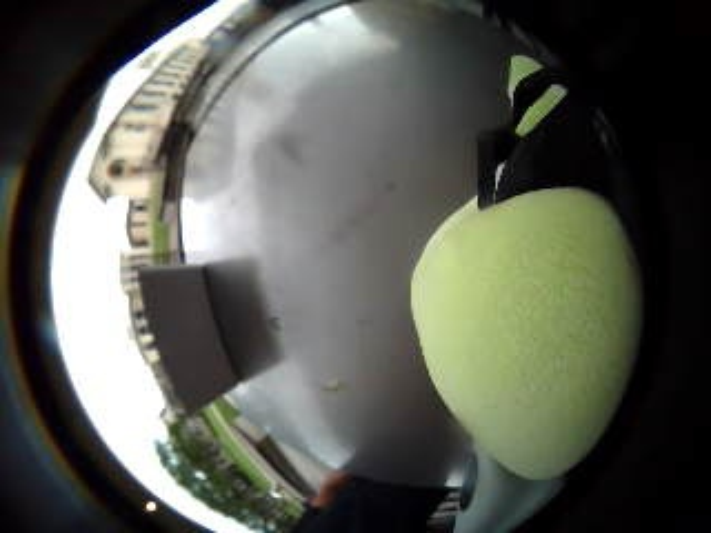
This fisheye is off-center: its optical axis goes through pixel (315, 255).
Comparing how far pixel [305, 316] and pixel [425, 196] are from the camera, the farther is pixel [305, 316].
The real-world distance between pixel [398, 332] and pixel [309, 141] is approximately 21.5 centimetres.
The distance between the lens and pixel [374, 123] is 12.8 centimetres.
